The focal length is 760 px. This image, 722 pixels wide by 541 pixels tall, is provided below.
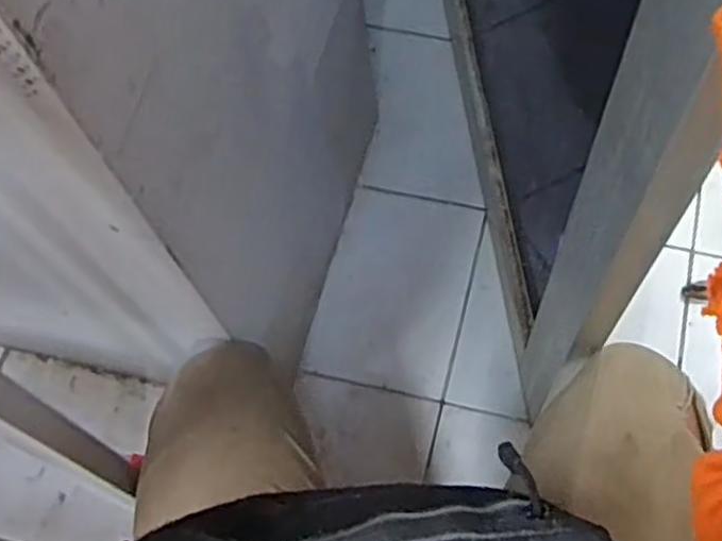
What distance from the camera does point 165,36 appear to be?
0.535m

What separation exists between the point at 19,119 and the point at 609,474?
0.495m

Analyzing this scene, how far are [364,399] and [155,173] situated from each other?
1.743ft

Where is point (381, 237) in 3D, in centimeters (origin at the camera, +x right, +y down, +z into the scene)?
(3.0, -4.7, 110.7)

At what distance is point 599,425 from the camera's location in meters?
0.635

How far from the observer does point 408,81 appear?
4.009 feet

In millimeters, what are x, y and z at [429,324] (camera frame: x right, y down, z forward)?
(94, 75, 1043)

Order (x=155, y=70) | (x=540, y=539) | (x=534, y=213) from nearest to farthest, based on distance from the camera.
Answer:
(x=540, y=539) → (x=155, y=70) → (x=534, y=213)

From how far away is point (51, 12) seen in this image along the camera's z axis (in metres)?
0.416

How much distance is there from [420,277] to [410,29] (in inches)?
17.43

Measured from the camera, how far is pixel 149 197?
55.6cm

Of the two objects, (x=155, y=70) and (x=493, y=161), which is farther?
(x=493, y=161)

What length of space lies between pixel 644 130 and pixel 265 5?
1.285 ft

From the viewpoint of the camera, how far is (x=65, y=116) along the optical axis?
0.454m

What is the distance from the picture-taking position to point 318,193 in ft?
3.235

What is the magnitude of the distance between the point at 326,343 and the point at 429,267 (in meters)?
0.181

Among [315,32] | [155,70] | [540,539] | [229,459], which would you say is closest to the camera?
[540,539]

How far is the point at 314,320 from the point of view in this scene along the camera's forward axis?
3.443ft

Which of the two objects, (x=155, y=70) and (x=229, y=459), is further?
(x=229, y=459)

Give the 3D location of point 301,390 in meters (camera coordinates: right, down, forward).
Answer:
(-0.078, 0.159, 1.014)

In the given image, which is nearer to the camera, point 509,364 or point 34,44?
point 34,44

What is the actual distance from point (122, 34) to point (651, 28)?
31.0 centimetres

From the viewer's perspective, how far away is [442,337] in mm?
1032
